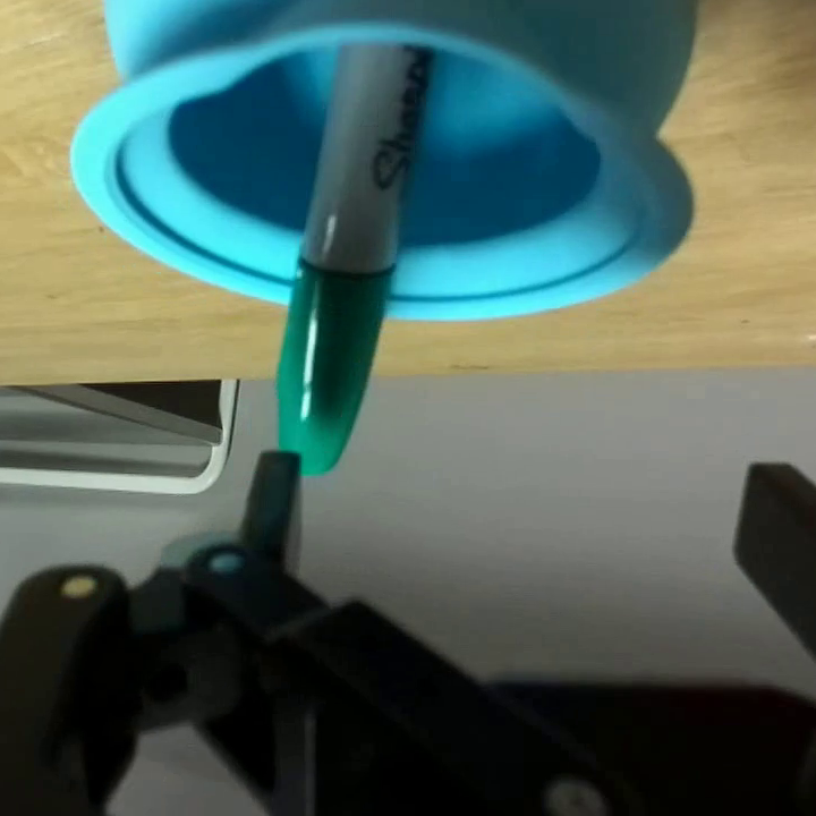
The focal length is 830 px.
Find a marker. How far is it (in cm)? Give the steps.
Position in the image: (380, 86)
Edge pixels: (302, 249), (393, 267)
Apparent span = sqrt((393 - 302)^2 + (267 - 249)^2) = 93 px
True span ≈ 1.6 cm
Depth = focal length * true span / apparent span = 830 * 1.6 / 93 = 14.3 cm
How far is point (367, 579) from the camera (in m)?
0.903
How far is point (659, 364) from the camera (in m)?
0.463
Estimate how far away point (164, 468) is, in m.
1.135
